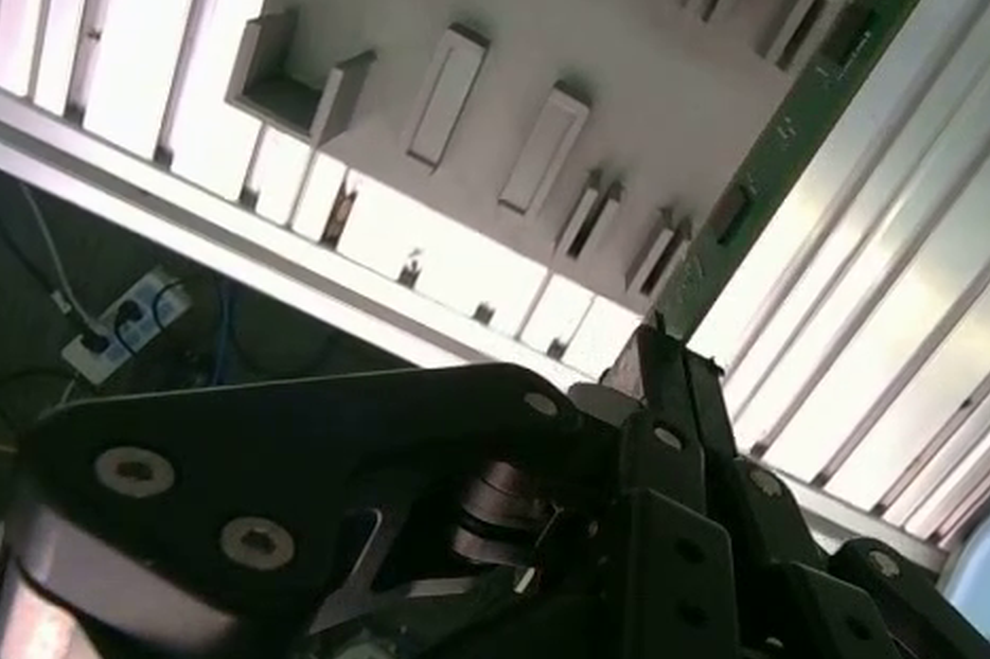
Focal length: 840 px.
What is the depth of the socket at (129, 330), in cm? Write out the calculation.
Physical size ≈ 7.7 cm
Edge pixels: (109, 305), (143, 346)
Size in pixels = √((143 - 109)² + (346 - 305)²) = 53 px
Distance = focal length · physical size / size in pixels = 840 · 7.7 / 53 = 122.0 cm
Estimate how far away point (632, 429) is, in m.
0.13
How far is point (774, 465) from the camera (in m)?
0.45
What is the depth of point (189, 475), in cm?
7.7
